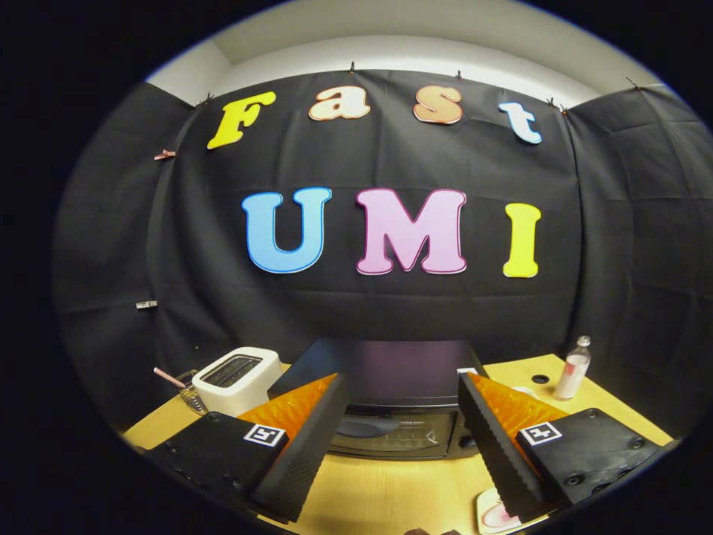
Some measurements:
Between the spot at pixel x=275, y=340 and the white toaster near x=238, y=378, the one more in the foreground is the white toaster near x=238, y=378.
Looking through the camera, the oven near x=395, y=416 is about 0.245m away.
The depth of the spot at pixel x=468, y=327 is 0.766m.
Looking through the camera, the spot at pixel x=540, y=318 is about 0.748m away.
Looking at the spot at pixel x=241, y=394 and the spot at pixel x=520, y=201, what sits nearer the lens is the spot at pixel x=241, y=394.
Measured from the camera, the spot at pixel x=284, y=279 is 0.802m away.
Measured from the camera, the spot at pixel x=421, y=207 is 0.776m away.
